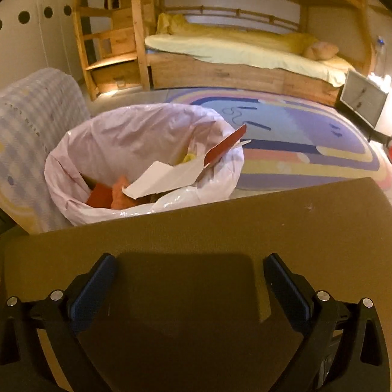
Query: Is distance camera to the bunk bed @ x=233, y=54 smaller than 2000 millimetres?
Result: yes
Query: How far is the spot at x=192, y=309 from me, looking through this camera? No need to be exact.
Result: 96 millimetres
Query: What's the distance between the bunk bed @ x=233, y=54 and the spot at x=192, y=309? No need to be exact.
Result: 1304 millimetres
